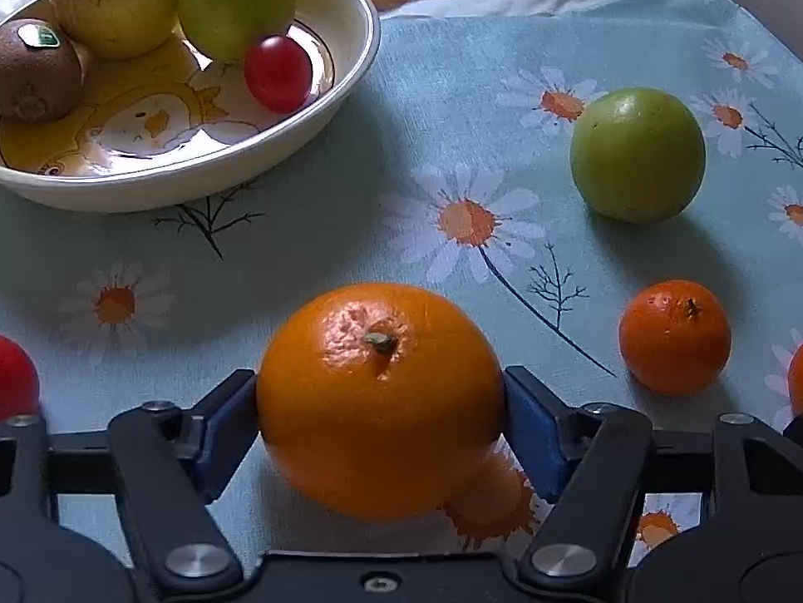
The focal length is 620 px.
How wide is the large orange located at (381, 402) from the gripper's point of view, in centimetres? around 5.3 centimetres
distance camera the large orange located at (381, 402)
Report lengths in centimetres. around 12.1 centimetres
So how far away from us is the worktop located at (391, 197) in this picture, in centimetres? around 23.2 centimetres
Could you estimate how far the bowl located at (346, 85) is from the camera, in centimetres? around 21.8 centimetres
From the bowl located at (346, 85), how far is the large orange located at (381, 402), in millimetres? around 132 millimetres
